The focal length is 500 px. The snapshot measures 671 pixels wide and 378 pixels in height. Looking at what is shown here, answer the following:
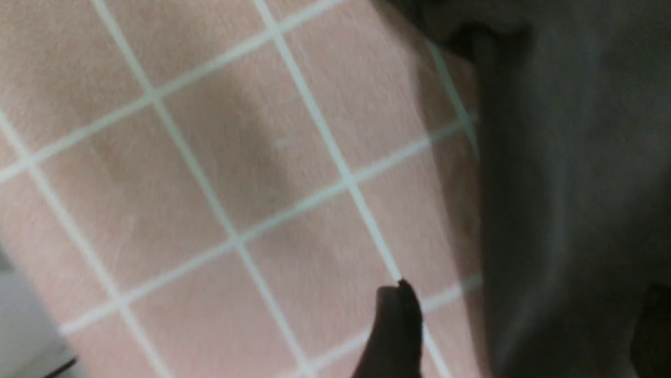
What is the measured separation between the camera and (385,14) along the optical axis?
154mm

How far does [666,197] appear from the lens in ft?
0.54

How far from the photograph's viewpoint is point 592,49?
0.15m

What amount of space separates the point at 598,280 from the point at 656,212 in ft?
0.10

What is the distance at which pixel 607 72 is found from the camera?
15.8cm

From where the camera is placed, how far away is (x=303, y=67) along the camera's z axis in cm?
15.6

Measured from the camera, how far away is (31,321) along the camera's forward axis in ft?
0.53

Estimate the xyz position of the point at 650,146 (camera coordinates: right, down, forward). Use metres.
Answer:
(0.101, -0.014, 0.160)

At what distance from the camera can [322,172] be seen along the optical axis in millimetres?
162

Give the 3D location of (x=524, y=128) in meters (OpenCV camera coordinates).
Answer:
(0.059, -0.019, 0.156)

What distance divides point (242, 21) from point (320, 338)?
10.5 centimetres

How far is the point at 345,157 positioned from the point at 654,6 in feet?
0.34

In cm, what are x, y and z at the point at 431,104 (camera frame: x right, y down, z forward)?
(3.1, -2.7, 16.0)

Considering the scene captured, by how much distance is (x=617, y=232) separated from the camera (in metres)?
0.17

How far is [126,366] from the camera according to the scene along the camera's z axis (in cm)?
16.5

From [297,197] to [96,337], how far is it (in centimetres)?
7.9

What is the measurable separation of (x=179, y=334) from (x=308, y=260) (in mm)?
48

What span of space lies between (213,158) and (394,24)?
0.07 meters
